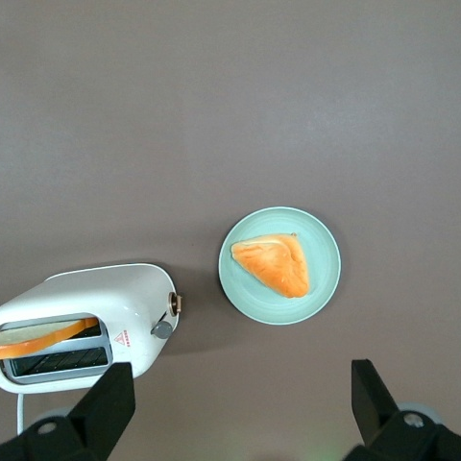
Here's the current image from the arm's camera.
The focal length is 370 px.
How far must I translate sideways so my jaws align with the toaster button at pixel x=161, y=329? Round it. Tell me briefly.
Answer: Approximately 14 centimetres left.
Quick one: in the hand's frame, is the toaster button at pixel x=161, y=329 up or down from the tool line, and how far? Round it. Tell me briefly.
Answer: It's 12 centimetres down in the gripper's frame.
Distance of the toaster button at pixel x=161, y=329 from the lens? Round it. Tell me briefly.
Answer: Approximately 49 centimetres.
